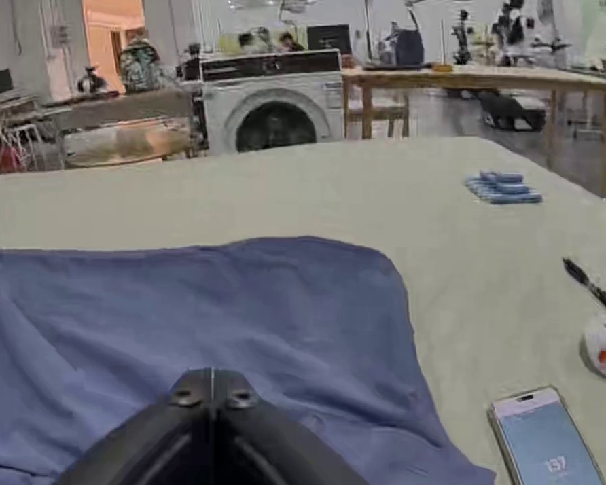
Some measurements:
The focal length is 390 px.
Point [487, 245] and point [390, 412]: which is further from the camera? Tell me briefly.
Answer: Point [487, 245] is further.
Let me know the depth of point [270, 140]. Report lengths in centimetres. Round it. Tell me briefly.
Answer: 169 cm from the camera.
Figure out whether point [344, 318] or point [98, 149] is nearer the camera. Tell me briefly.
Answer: Point [344, 318] is closest.
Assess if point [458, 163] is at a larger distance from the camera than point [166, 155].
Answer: no
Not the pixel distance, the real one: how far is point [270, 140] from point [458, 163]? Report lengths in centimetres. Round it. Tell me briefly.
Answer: I get 97 cm.
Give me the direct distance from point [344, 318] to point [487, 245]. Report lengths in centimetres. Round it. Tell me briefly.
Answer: ~29 cm
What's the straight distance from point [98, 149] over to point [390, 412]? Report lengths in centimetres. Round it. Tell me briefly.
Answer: approx 221 cm
